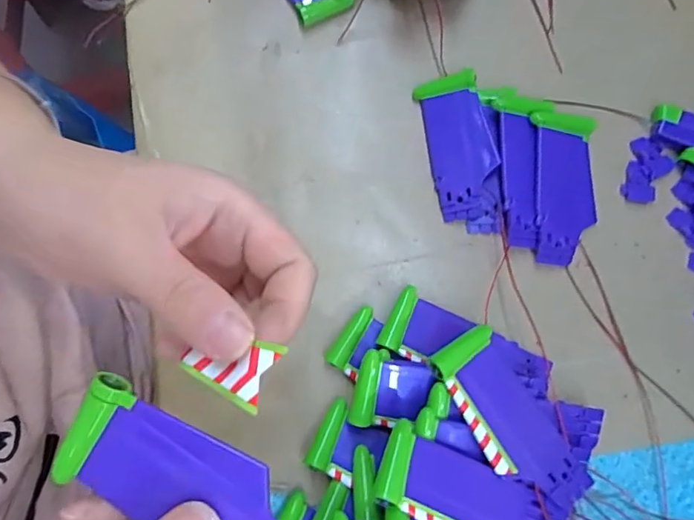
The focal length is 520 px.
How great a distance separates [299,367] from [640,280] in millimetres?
199

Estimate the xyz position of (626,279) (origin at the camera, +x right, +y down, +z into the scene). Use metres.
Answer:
(0.158, 0.011, 0.296)

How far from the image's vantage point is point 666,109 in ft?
1.010

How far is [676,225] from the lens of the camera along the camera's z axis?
0.301 meters

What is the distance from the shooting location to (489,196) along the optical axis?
0.978 feet

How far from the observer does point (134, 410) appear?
0.163 metres

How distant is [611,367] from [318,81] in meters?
0.241

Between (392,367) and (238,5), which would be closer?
(392,367)

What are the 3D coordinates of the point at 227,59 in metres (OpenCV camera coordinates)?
(-0.079, -0.132, 0.339)

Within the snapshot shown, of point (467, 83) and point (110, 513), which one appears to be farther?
point (467, 83)

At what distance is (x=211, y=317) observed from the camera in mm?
161

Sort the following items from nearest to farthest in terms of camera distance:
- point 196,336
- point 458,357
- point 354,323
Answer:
point 196,336
point 458,357
point 354,323

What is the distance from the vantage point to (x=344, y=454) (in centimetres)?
26.0

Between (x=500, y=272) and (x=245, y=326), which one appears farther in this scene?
(x=500, y=272)

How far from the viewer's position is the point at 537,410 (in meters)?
0.257

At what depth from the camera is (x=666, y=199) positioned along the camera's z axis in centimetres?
30.4

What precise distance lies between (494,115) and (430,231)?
8.0 centimetres

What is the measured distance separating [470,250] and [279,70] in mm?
168

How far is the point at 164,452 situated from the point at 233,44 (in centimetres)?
27.1

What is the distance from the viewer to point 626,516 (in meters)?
0.260

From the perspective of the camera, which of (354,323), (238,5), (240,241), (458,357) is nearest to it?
(240,241)

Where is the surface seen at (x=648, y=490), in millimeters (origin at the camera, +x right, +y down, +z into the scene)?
(153, 117, 265)

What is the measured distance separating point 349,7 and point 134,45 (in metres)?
0.145
